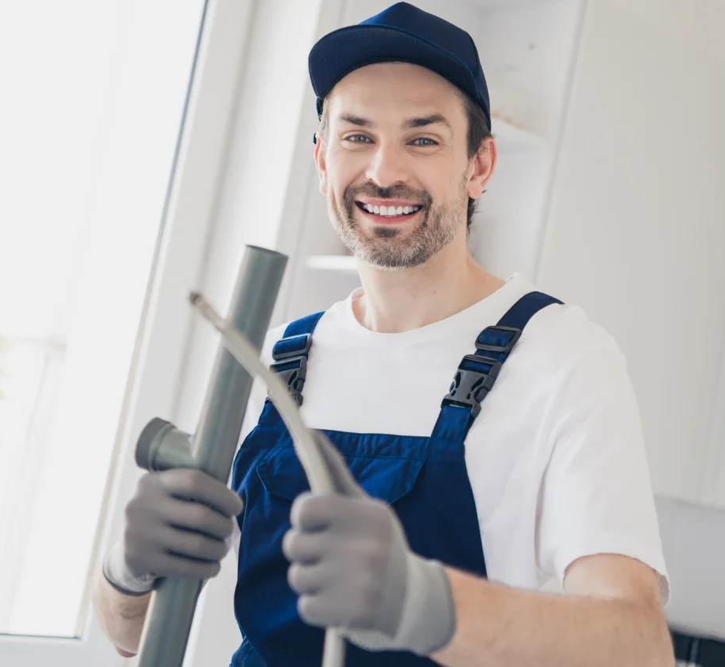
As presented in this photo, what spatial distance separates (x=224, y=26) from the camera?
1.91m

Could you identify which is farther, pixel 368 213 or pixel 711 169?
pixel 711 169

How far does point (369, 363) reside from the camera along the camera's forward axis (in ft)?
4.13

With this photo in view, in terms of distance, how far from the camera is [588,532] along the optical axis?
0.94 metres

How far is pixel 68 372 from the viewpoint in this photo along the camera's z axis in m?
1.98

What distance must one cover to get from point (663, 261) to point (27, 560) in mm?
1550

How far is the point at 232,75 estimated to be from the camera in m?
1.94

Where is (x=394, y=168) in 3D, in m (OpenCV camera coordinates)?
(0.04, -0.21, 1.22)

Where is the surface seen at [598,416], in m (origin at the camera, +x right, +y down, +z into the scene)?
(0.24, 0.09, 1.00)

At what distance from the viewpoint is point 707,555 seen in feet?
8.26

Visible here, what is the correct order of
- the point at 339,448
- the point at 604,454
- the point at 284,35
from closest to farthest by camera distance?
the point at 604,454, the point at 339,448, the point at 284,35

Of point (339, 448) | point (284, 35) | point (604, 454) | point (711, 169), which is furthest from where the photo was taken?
point (711, 169)

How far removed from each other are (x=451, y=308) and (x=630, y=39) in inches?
46.3

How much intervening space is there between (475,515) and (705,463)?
4.95 ft

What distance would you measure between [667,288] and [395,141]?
1276mm

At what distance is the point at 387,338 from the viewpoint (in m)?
1.27

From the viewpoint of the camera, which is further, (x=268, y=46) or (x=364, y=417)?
(x=268, y=46)

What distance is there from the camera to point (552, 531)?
1.00 metres

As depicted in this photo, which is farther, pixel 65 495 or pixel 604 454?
pixel 65 495

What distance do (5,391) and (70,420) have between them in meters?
0.14

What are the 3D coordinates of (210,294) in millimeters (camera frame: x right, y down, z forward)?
(-298, -77, 1909)

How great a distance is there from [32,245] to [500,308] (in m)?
1.11

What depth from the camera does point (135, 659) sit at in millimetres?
1867
